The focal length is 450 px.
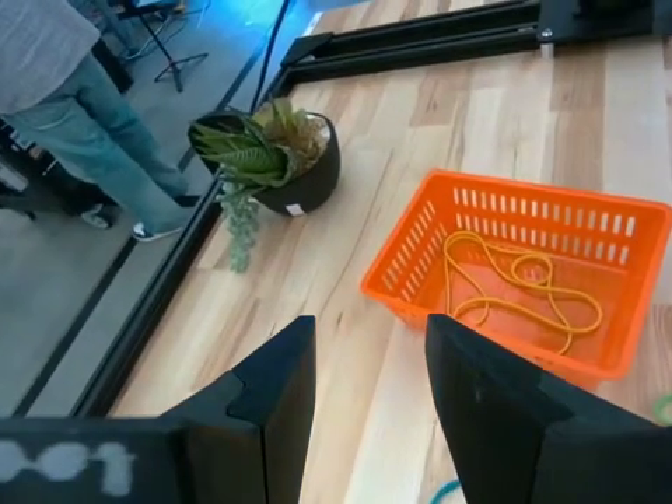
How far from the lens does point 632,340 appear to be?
21.7 centimetres

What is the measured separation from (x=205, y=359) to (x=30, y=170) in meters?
1.970

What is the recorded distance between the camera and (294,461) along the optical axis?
78mm

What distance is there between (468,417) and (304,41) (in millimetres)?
637

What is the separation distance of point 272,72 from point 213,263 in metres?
0.299

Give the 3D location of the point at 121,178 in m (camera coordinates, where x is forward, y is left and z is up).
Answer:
(1.572, 0.750, 0.256)

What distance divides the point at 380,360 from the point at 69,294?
80.16 inches

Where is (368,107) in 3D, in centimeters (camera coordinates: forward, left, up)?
(51.8, -3.7, 16.5)

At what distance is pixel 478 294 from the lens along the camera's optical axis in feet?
1.067

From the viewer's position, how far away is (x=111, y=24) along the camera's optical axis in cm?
332.6

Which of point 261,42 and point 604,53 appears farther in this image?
point 261,42

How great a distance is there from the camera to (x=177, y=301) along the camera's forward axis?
1.431ft

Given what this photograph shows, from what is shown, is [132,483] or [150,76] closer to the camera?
[132,483]

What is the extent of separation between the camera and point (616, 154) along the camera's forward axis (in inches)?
14.03

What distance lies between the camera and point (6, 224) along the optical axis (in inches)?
102.22

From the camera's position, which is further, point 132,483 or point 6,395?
point 6,395

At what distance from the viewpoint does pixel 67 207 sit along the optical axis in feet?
6.984

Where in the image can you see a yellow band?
(514, 286)
